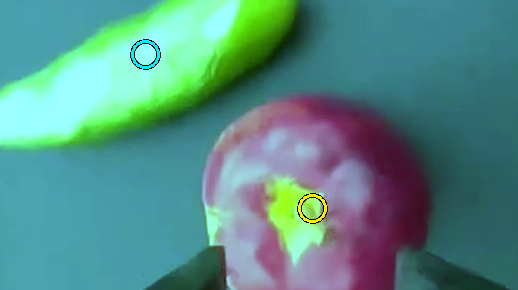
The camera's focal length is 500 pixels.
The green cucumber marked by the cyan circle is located 0.128 m from the end effector's fingertips.
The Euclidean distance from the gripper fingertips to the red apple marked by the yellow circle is 0.037 m.
